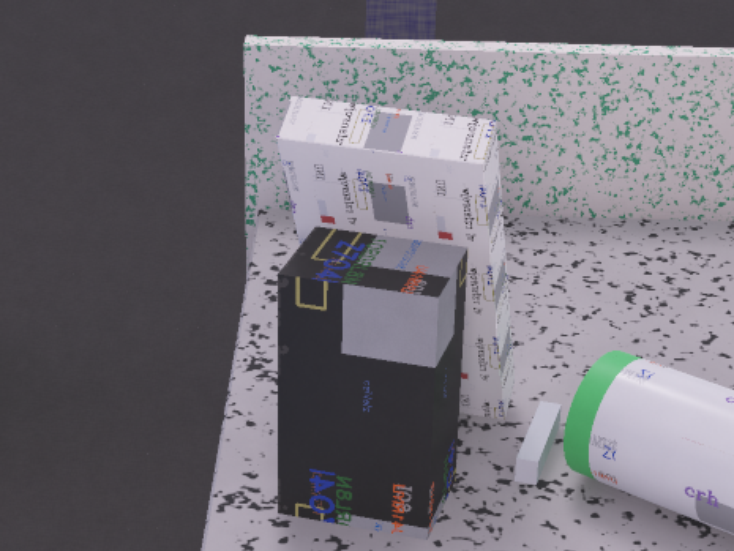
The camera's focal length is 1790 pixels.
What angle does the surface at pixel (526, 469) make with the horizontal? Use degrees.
89
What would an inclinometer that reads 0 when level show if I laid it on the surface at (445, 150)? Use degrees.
29
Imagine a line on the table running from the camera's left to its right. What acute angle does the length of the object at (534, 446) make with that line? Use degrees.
74
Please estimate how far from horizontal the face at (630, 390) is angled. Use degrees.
30
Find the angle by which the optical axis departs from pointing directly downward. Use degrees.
65
